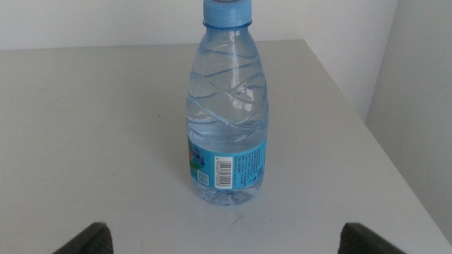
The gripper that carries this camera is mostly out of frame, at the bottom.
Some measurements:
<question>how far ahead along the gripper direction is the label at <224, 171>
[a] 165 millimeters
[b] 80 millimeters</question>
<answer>[a] 165 millimeters</answer>
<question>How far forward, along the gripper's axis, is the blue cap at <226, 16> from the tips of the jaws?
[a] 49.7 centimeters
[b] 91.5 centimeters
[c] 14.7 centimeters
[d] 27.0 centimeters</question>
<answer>[c] 14.7 centimeters</answer>
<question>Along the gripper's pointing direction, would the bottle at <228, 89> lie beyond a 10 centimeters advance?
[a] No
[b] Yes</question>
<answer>[b] Yes</answer>
